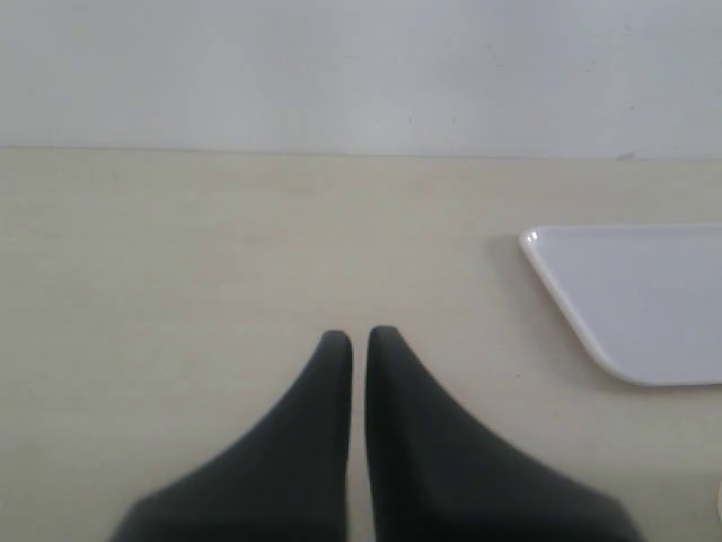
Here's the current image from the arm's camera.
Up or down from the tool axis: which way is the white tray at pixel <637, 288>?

For pointing at the white tray at pixel <637, 288>, the required vertical shift in the tool frame is down.

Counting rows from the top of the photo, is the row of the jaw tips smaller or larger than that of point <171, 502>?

The row number is smaller for the jaw tips.

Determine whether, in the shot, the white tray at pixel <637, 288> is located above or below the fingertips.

In the shot, the white tray at pixel <637, 288> is above the fingertips.

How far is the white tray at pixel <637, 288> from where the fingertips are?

The white tray at pixel <637, 288> is 40.2 centimeters away.

